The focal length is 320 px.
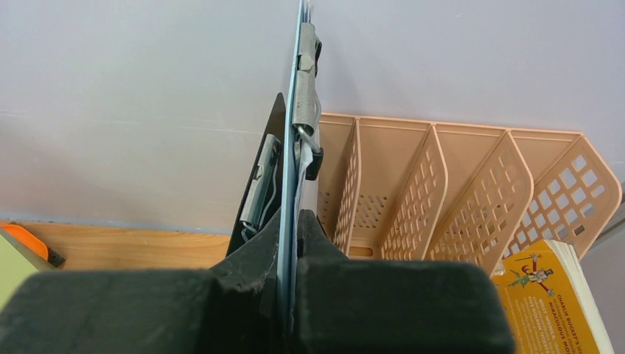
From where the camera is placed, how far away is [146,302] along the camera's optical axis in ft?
0.103

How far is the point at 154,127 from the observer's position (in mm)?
372

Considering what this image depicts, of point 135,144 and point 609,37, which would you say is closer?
point 609,37

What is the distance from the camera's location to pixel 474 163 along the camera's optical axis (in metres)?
0.372

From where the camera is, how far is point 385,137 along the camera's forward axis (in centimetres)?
35.0

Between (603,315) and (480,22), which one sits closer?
(480,22)

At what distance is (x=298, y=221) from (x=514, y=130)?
317 millimetres

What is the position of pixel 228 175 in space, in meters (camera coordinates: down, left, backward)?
(0.001, 0.111, -0.431)

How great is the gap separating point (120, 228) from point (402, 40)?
0.529 metres

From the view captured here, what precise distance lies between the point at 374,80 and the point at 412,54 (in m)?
0.041

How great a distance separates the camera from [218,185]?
449 mm

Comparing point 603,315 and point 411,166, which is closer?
point 411,166

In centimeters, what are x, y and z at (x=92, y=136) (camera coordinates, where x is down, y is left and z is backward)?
(-4.8, 26.9, -38.9)

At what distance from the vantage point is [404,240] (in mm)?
404

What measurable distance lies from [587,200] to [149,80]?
18.39 inches

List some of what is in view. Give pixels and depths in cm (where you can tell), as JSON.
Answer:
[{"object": "yellow book", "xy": [545, 296], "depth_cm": 32.3}, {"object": "peach file rack", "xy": [441, 184], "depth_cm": 29.8}, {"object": "grey-blue clip file", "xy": [295, 140]}, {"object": "black clipboard", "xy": [255, 184], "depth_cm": 23.3}]

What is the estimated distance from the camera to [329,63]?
0.972 feet

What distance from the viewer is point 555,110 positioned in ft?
1.046
